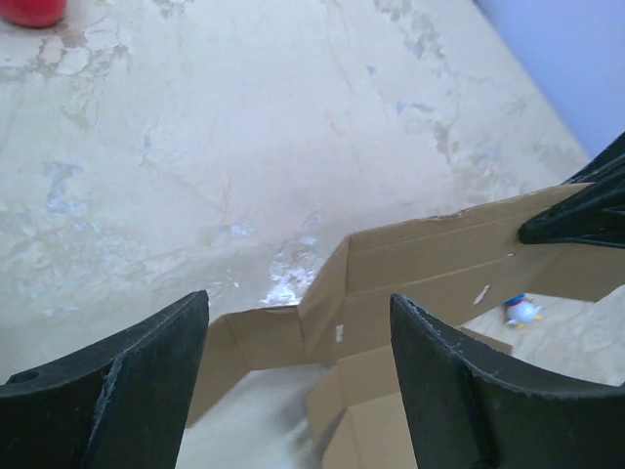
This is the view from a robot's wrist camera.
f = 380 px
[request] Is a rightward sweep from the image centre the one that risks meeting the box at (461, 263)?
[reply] yes
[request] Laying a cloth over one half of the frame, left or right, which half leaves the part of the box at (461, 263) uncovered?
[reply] left
